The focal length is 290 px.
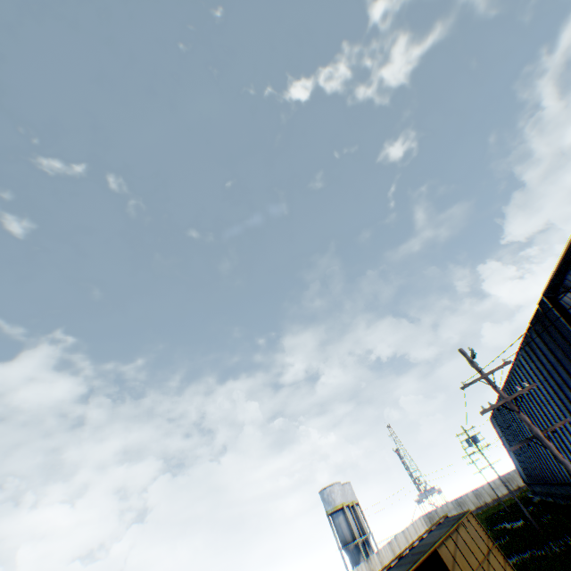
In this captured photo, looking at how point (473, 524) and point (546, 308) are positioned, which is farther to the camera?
point (546, 308)

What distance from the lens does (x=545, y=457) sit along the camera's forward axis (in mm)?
30031

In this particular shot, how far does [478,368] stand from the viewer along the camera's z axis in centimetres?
1247

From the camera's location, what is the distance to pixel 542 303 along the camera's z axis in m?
18.0

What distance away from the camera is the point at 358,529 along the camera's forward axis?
45.5m

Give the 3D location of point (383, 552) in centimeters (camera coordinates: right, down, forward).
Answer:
(1083, 2961, 3164)

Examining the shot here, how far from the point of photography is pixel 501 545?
2745 cm

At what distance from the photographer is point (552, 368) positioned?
20.1 meters

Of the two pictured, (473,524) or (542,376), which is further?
(542,376)

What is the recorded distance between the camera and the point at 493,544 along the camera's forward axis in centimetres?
1588

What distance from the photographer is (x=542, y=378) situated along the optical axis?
22641 millimetres

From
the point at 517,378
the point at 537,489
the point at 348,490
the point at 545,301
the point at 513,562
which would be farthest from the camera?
the point at 348,490

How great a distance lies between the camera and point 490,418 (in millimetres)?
51312

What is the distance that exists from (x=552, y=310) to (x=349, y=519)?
44872mm

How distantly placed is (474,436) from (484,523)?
2542cm

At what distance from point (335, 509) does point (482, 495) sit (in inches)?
1473

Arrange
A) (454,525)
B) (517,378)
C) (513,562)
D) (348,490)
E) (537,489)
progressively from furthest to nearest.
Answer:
(348,490) → (537,489) → (517,378) → (513,562) → (454,525)

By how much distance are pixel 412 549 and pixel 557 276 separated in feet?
59.1

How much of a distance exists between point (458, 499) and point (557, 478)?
42163 mm

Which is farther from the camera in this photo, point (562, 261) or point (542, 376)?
point (542, 376)

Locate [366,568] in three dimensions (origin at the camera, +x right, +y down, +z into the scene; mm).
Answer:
(7344, 25766, 25969)

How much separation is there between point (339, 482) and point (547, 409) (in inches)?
1407

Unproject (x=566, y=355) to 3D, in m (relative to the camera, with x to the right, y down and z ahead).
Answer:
(17.53, 4.36, 17.78)
